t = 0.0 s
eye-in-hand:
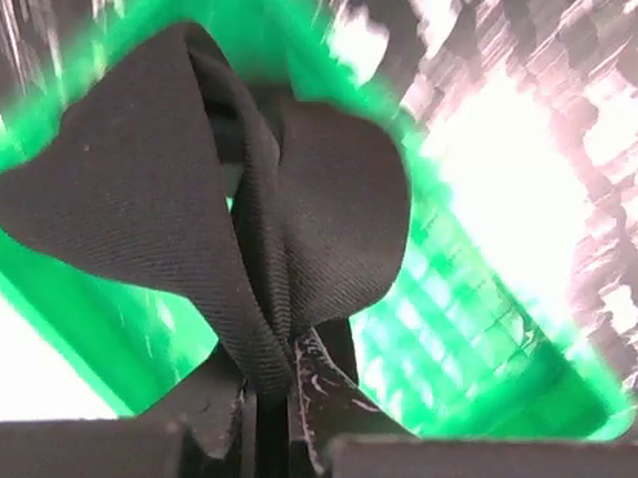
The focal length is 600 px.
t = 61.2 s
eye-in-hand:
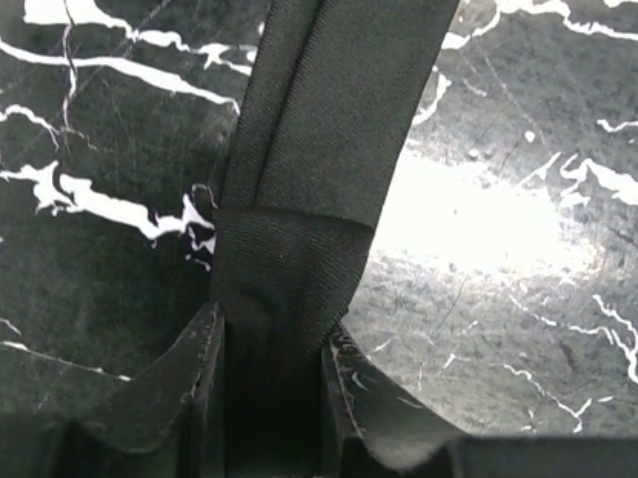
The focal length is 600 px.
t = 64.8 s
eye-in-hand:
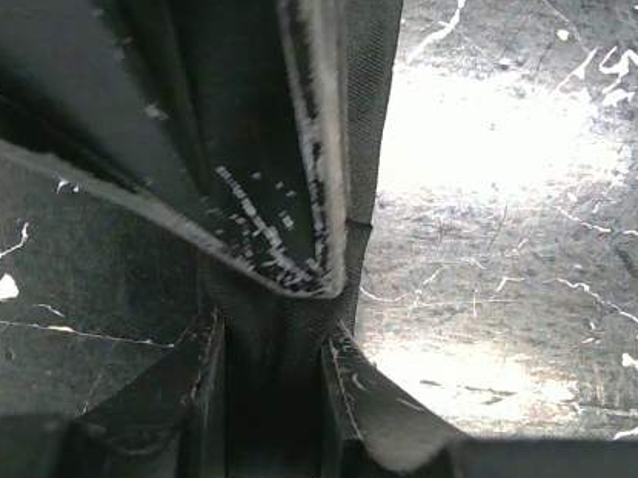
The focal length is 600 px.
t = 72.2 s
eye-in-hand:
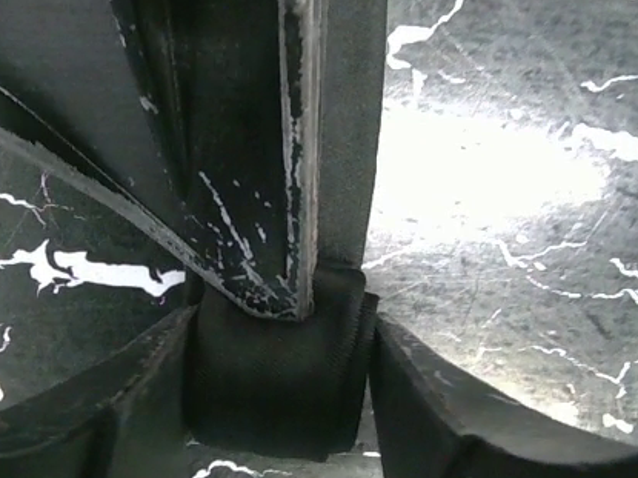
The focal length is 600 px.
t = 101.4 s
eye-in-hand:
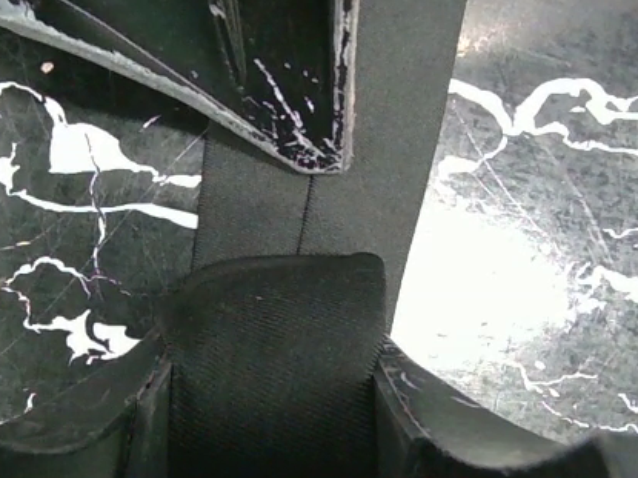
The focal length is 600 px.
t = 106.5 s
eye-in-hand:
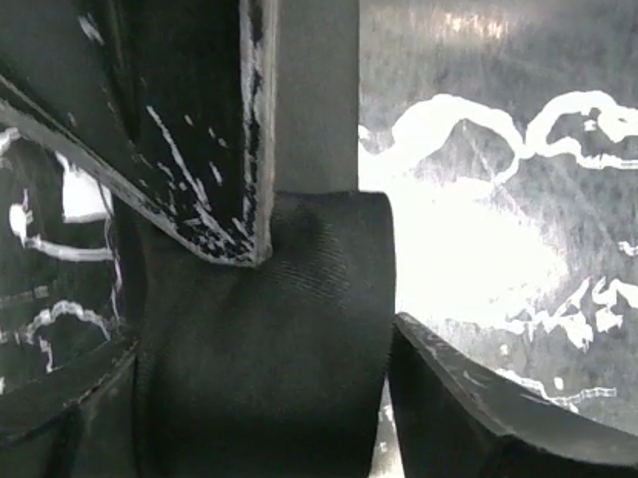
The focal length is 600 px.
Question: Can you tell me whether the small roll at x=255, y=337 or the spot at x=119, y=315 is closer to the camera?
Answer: the small roll at x=255, y=337

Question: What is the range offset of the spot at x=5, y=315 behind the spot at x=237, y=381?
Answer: around 0.021 meters

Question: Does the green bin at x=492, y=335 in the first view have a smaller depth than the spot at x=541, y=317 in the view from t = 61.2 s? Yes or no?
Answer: no

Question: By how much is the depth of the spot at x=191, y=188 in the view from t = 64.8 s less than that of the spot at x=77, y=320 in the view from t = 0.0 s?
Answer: 0.269 meters

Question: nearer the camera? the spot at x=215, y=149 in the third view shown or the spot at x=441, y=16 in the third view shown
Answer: the spot at x=215, y=149 in the third view shown

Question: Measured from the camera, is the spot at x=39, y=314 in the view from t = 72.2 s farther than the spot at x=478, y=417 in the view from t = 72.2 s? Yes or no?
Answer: yes

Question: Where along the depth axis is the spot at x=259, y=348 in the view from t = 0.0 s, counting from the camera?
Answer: around 0.100 meters

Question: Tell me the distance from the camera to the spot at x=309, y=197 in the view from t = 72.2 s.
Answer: around 0.103 meters

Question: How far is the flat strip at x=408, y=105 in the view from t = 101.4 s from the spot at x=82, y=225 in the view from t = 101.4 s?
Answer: around 0.091 meters

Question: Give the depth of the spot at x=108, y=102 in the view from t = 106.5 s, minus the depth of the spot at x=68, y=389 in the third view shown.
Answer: -0.062 meters

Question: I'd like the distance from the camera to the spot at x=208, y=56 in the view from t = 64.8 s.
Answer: around 0.072 meters

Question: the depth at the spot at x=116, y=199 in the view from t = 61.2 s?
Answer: around 0.152 meters

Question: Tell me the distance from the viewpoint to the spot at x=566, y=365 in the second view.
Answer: around 0.164 meters

